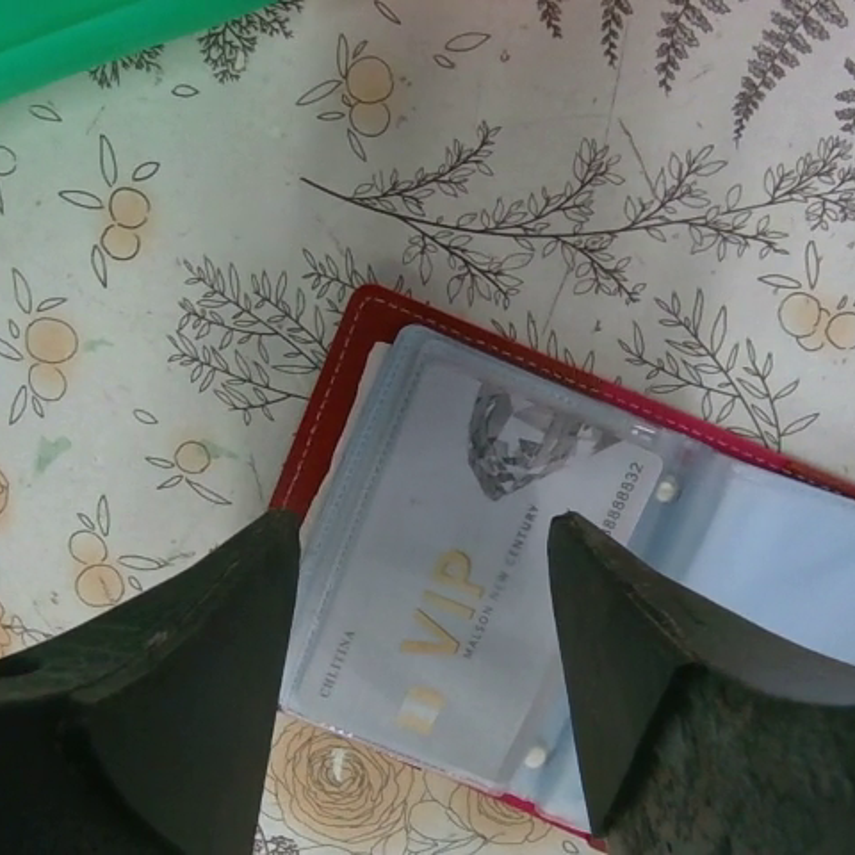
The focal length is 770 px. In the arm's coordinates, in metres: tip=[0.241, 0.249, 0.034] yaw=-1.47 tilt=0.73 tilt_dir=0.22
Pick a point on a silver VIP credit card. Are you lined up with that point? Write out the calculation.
Silver VIP credit card: at (501, 447)
Going straight down, the gripper lands at: (431, 508)
Gap right in the image ≈ 0.014 m
Gap up in the image ≈ 0.014 m
Image right, in the arm's axes = (cos(yaw), sin(yaw)) = (cos(-1.47), sin(-1.47)) = (0.101, -0.995)
Image up, in the arm's axes = (-sin(yaw), cos(yaw)) = (0.995, 0.101)
Move = gap right × image right + gap up × image up = 0.014 × (0.101, -0.995) + 0.014 × (0.995, 0.101) = (0.015, -0.013) m
New position = tip + move = (0.241, 0.249) + (0.015, -0.013) = (0.256, 0.236) m
Length of the move = √(0.015² + (-0.013)²) = 0.01985 m
Lined up (within 0.02 m)? 0.01985 < 0.02, so yes
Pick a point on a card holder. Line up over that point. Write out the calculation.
Card holder: at (804, 554)
Going straight down, the gripper lands at: (431, 508)
Gap right in the image ≈ 0.078 m
Gap up in the image ≈ -0.009 m
Image right, in the arm's axes = (cos(yaw), sin(yaw)) = (cos(-1.47), sin(-1.47)) = (0.101, -0.995)
Image up, in the arm's axes = (-sin(yaw), cos(yaw)) = (0.995, 0.101)
Move = gap right × image right + gap up × image up = 0.078 × (0.101, -0.995) + (-0.009) × (0.995, 0.101) = (-0.001, -0.079) m
New position = tip + move = (0.241, 0.249) + (-0.001, -0.079) = (0.240, 0.170) m
Length of the move = √((-0.001)² + (-0.079)²) = 0.079 m
Lined up to begin with (within 0.02 m)? 0.079 ≥ 0.02, so no
